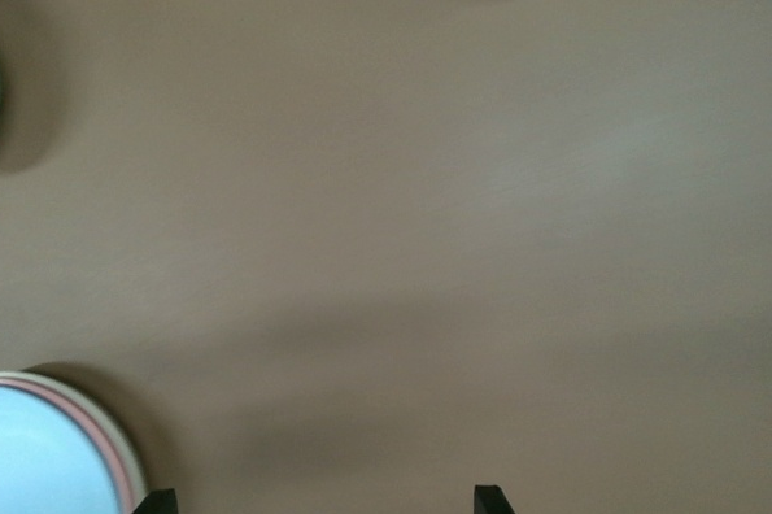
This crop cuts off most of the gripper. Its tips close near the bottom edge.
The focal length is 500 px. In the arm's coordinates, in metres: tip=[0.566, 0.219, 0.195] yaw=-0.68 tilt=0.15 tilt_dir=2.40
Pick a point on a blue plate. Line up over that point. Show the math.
Blue plate: pixel (29, 496)
Going straight down, the gripper lands at: (383, 371)
Gap right in the picture ≈ -0.264 m
Gap up in the picture ≈ -0.096 m
Picture right, in the arm's axes = (cos(yaw), sin(yaw)) = (cos(-0.68), sin(-0.68)) = (0.778, -0.629)
Picture up, in the arm's axes = (-sin(yaw), cos(yaw)) = (0.629, 0.778)
Move = gap right × picture right + gap up × picture up = -0.264 × (0.778, -0.629) + (-0.096) × (0.629, 0.778) = (-0.266, 0.091) m
New position = tip + move = (0.566, 0.219) + (-0.266, 0.091) = (0.300, 0.310) m
Distance to move = √((-0.266)² + 0.091²) = 0.281 m
Already lined up (within 0.02 m)? 0.281 ≥ 0.02, so no
